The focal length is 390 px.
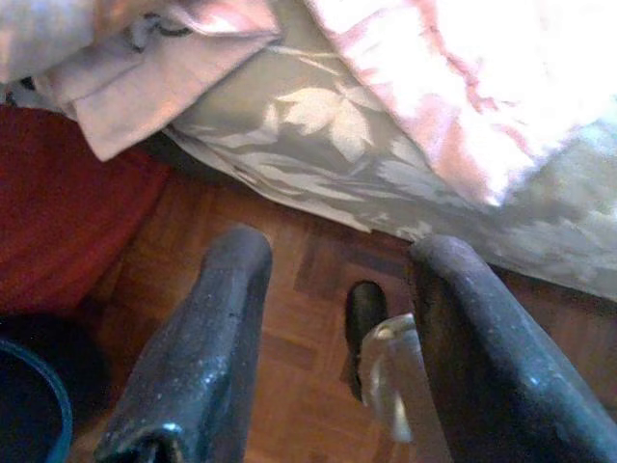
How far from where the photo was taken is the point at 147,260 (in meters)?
0.673

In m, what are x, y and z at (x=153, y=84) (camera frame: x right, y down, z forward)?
(-0.113, -0.105, 0.278)

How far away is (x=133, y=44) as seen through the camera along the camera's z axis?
0.256 metres

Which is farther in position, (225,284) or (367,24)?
(367,24)

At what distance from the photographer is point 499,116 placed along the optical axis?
251 mm

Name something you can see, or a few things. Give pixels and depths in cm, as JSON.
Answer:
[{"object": "hanging blanket", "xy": [154, 68], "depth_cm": 27.1}]

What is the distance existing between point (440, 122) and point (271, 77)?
0.123 metres

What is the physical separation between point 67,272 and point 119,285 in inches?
5.50

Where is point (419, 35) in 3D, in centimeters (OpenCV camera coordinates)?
(6.9, -12.4, 24.5)

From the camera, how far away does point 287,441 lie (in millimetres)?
654

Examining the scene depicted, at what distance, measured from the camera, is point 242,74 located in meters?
0.283

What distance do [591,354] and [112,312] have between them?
2.672ft

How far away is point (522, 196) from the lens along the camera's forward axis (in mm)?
297

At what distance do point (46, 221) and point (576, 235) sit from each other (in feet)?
1.857

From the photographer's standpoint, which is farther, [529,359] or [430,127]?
[430,127]

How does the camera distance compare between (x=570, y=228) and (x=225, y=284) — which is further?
(x=570, y=228)

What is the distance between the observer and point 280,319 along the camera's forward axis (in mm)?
664

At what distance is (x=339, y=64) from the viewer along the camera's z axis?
0.882 ft
